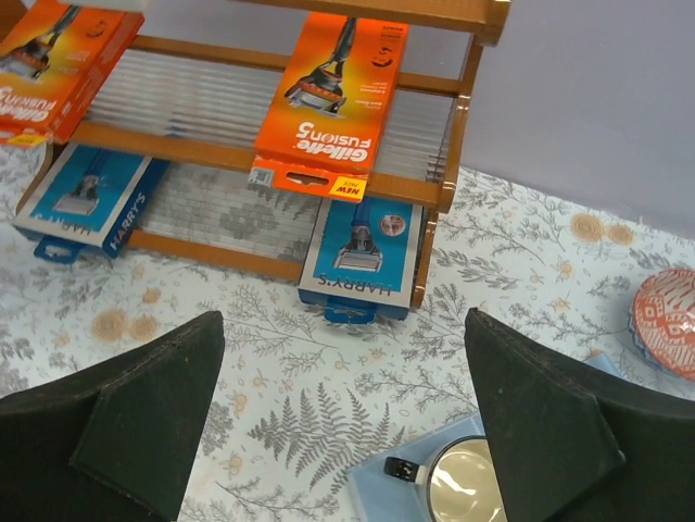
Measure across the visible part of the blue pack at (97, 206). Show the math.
Physical span ≈ 12.1 cm
Opposite edges: (45, 177), (133, 226)
Apparent span = √((133 - 45)² + (226 - 177)²) = 101 px
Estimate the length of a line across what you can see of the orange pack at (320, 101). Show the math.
Physical span ≈ 10.1 cm
Opposite edges: (277, 90), (386, 118)
Apparent span = √((386 - 277)² + (118 - 90)²) = 113 px
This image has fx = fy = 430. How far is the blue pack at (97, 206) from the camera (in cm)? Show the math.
Depth = focal length × physical span / apparent span = 430 × 12.1 / 101 = 51.5 cm
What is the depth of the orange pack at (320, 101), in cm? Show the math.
Depth = focal length × physical span / apparent span = 430 × 10.1 / 113 = 38.4 cm
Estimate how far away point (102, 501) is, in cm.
7.7
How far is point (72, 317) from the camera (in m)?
0.486
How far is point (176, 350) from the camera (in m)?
0.108
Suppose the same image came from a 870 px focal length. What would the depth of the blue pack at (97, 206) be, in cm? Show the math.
Depth = focal length × physical span / apparent span = 870 × 12.1 / 101 = 104.2 cm
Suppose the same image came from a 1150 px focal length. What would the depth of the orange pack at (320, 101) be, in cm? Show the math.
Depth = focal length × physical span / apparent span = 1150 × 10.1 / 113 = 102.8 cm
